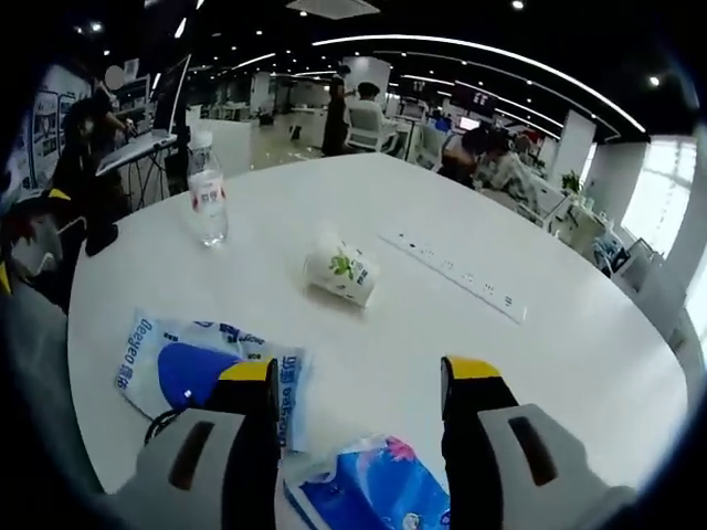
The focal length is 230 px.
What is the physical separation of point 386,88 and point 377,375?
611.3 cm

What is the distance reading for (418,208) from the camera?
562 mm

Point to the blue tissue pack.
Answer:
(381, 498)

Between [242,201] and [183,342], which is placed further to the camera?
[242,201]

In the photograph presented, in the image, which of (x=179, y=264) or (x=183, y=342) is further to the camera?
(x=179, y=264)

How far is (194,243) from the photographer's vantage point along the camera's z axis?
1.070 ft

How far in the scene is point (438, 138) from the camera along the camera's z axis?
2.17m

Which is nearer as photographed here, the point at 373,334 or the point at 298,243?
the point at 373,334

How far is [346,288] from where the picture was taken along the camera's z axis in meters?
0.26

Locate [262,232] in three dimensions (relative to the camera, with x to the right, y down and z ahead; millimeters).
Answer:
(-166, -49, 380)

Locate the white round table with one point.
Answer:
(574, 354)

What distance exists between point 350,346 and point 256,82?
20.643 ft

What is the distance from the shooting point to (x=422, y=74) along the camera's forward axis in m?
4.19

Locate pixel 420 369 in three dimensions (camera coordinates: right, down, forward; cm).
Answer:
(6.7, 11.8, 22.6)

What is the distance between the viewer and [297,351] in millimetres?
207

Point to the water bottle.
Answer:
(206, 199)

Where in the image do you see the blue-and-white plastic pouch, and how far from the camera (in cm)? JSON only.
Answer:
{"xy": [204, 364], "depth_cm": 17.4}

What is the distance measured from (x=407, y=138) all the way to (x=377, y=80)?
273.8 centimetres

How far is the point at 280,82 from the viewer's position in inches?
169.11

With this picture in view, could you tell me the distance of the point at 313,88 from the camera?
4375mm

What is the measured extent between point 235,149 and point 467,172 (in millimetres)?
2159

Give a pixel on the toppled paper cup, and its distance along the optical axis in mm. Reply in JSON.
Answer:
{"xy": [343, 272], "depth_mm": 257}
